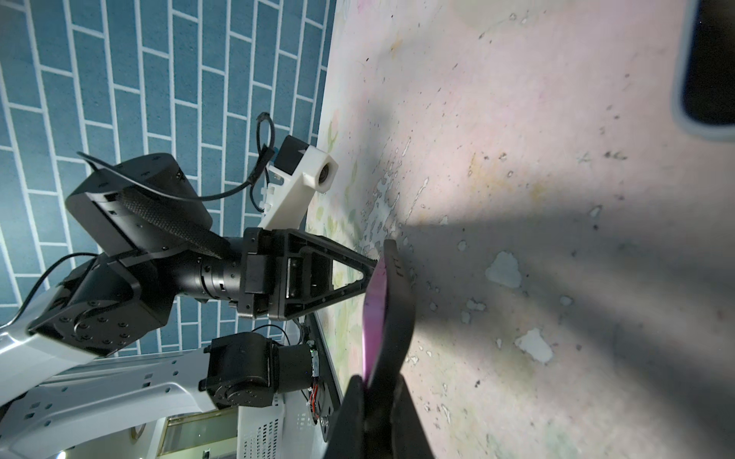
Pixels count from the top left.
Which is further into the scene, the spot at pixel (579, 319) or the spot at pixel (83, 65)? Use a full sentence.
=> Depth comparison of the spot at pixel (579, 319) and the spot at pixel (83, 65): the farther is the spot at pixel (83, 65).
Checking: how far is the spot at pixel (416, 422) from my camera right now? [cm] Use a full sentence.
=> The estimated depth of the spot at pixel (416, 422) from the camera is 6.6 cm.
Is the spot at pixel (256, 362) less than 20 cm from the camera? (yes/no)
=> no
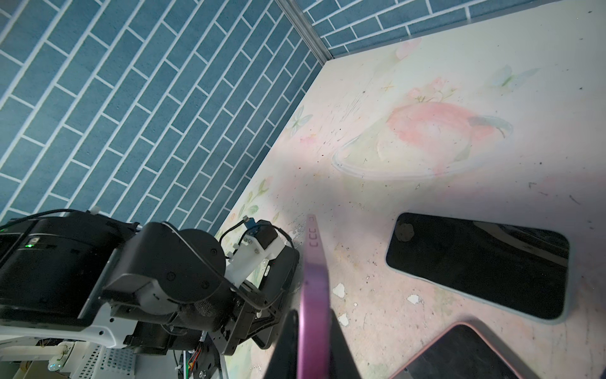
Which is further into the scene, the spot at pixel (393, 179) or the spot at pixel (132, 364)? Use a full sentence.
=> Depth comparison of the spot at pixel (393, 179) and the spot at pixel (132, 364): the farther is the spot at pixel (132, 364).
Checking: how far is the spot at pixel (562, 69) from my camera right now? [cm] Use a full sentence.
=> The estimated depth of the spot at pixel (562, 69) from the camera is 24.2 cm.
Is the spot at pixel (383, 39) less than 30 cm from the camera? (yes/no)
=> no
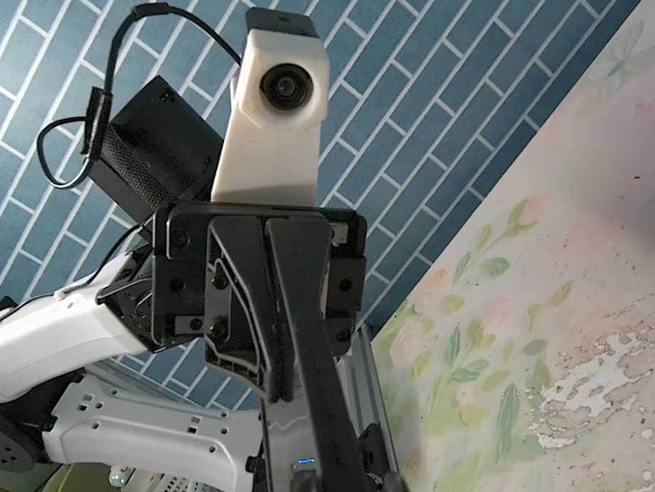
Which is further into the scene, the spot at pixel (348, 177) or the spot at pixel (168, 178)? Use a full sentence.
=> Depth comparison of the spot at pixel (348, 177) and the spot at pixel (168, 178): the farther is the spot at pixel (348, 177).
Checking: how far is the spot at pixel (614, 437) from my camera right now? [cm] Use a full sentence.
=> The estimated depth of the spot at pixel (614, 437) from the camera is 33.8 cm.
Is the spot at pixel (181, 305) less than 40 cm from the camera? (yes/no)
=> yes
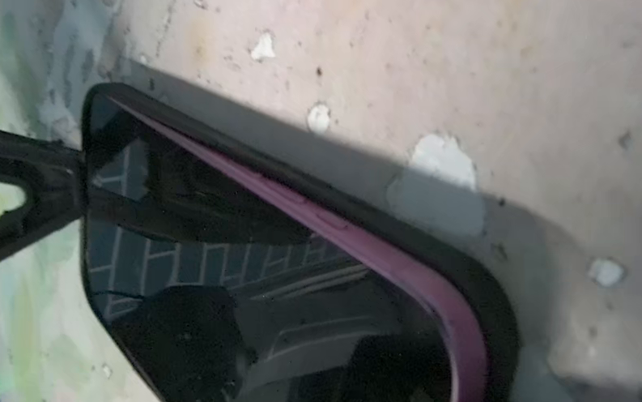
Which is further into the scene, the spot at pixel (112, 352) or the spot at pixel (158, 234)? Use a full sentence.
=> Depth comparison of the spot at pixel (112, 352) and the spot at pixel (158, 234): the farther is the spot at pixel (112, 352).
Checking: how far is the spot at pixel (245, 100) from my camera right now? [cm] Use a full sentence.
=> The estimated depth of the spot at pixel (245, 100) from the camera is 13.5 cm.
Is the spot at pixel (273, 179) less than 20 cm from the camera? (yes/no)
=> yes
